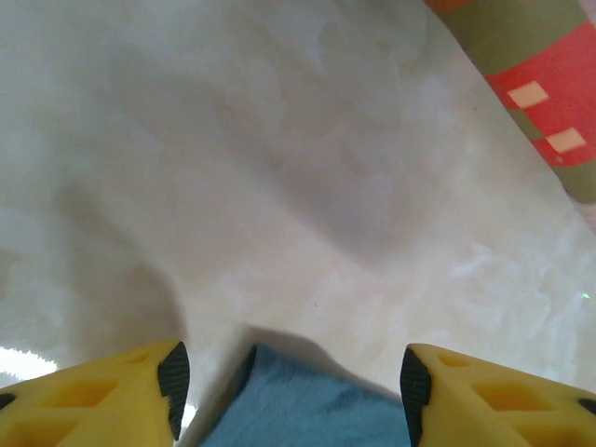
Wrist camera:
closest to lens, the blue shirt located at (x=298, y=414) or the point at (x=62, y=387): The point at (x=62, y=387)
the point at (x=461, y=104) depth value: 10.8 cm
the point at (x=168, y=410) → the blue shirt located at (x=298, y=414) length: 4.6 cm
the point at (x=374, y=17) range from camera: 9.3 cm
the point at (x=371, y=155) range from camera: 10.3 cm
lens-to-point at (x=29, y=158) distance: 7.7 cm
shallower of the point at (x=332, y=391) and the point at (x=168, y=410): The point at (x=168, y=410)
